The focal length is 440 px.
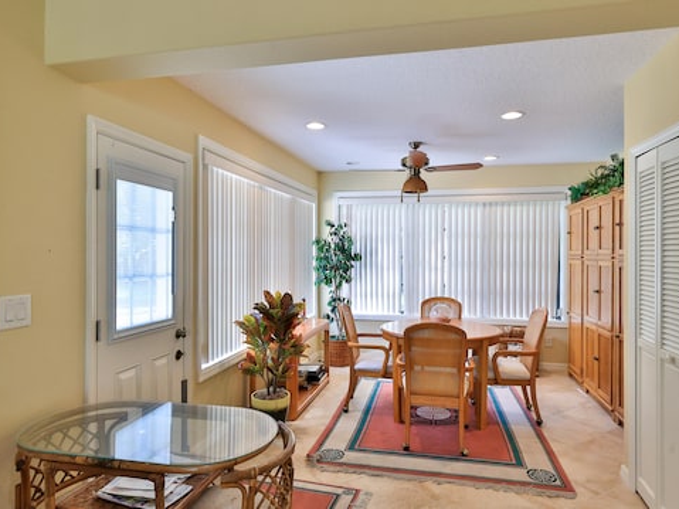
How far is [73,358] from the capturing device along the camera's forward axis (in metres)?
2.06

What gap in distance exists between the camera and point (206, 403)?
3.15 m

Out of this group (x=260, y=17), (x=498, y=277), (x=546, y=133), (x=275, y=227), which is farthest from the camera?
(x=498, y=277)

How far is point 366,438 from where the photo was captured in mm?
3340

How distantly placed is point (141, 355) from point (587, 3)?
2.61 m

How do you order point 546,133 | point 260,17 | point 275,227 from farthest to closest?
point 275,227 > point 546,133 > point 260,17

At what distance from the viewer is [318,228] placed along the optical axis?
234 inches

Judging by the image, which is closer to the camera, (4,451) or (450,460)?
(4,451)

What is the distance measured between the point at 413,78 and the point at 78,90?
5.97ft

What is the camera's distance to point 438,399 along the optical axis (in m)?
3.13

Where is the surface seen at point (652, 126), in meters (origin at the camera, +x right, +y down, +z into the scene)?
(1.71, -0.69, 2.33)

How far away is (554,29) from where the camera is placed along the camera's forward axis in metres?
1.49

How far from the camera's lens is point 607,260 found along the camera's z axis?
379 cm

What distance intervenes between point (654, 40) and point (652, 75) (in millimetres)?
249

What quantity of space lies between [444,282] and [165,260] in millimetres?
3804

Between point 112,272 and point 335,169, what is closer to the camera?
point 112,272

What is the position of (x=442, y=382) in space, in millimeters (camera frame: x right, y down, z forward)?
(747, 919, 3117)

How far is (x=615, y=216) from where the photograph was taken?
11.8 feet

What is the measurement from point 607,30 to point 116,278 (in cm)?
243

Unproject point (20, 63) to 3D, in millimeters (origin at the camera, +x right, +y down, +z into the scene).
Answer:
(-1271, -763, 1766)

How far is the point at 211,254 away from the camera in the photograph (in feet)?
10.8

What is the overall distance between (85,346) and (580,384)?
460 cm

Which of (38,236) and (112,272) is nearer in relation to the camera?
(38,236)
